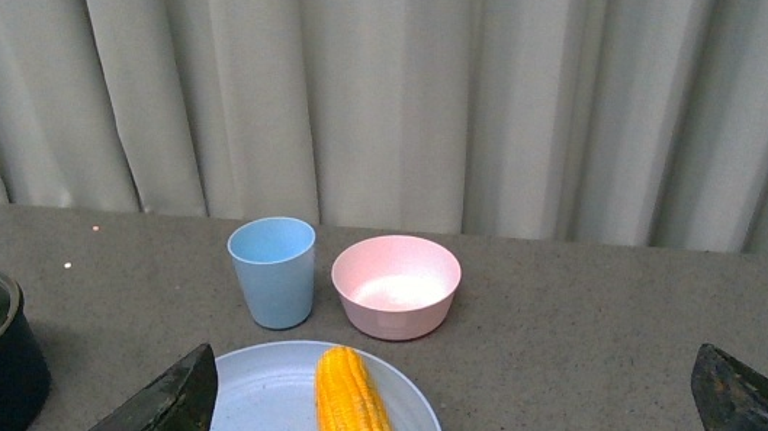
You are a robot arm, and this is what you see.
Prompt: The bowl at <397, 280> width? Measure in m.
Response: Maybe 0.113 m.

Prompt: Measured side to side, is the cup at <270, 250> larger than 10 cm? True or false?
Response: False

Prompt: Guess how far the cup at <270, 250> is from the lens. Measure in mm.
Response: 551 mm, roughly.

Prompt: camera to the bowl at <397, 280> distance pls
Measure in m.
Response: Around 0.589 m.

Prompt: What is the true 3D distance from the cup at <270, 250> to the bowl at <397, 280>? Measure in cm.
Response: Roughly 13.0 cm in a straight line.

